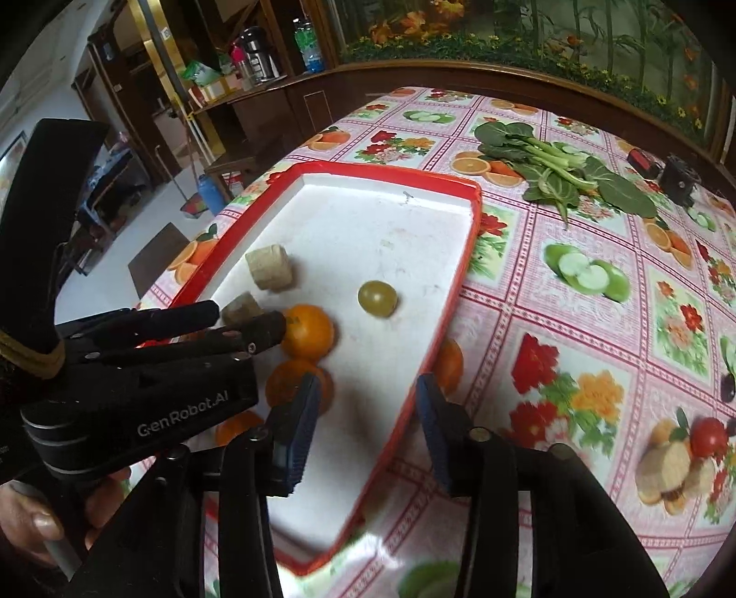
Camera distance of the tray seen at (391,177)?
About 249 millimeters.
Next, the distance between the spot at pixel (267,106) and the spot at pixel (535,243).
About 1439 millimeters.
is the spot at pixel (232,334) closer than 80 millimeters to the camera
Nope.
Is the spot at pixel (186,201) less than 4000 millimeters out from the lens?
Yep.
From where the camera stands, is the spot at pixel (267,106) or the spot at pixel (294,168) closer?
The spot at pixel (294,168).
